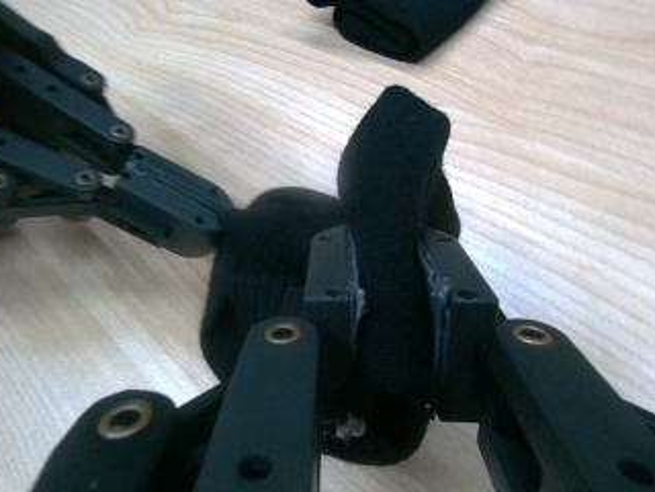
I'm trying to tell which is farther from the camera, the sock at (x=396, y=255) or the spot at pixel (x=150, y=95).
1) the sock at (x=396, y=255) 2) the spot at pixel (x=150, y=95)
=> 2)
How much distance separates the camera from the spot at pixel (x=7, y=466)?
1) 15.7cm 2) 33.9cm 3) 49.9cm 4) 23.0cm
=> 1)
How much further from the camera does the spot at pixel (x=25, y=408) appear to be than the spot at pixel (x=236, y=296)?
1) 7.6cm 2) 28.7cm 3) 3.9cm 4) 14.8cm
=> 3)
Can you tell me whether the spot at pixel (x=271, y=128) or the spot at pixel (x=246, y=269) is closer to the camera?
1) the spot at pixel (x=271, y=128) 2) the spot at pixel (x=246, y=269)
=> 2)
What's the camera's distance to the spot at pixel (x=166, y=218)?
1) 7.3cm 2) 14.8cm 3) 3.6cm
=> 2)
